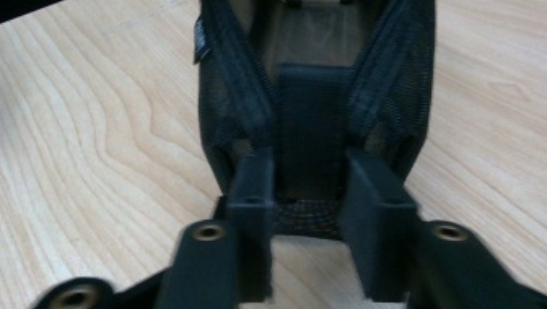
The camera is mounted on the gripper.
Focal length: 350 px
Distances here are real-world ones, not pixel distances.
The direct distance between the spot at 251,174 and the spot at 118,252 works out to 9.5 cm.
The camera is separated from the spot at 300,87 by 8.4 cm.
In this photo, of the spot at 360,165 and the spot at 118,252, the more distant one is the spot at 118,252.
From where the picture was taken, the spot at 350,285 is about 13.2 cm away.
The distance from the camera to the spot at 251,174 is 8.3 cm.
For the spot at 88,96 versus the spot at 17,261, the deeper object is the spot at 88,96.
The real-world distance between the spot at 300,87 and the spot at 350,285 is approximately 8.4 cm.
